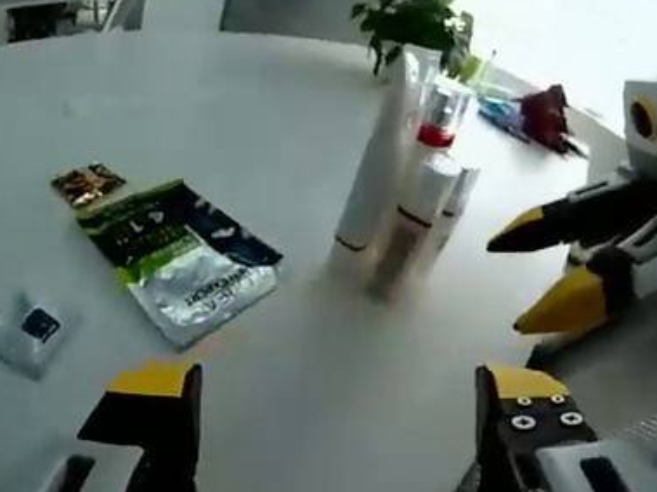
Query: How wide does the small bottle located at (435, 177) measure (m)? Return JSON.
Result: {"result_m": 0.030}
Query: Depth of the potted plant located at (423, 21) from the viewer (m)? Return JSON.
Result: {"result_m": 0.901}
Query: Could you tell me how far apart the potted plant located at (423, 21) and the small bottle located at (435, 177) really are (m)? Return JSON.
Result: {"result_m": 0.845}
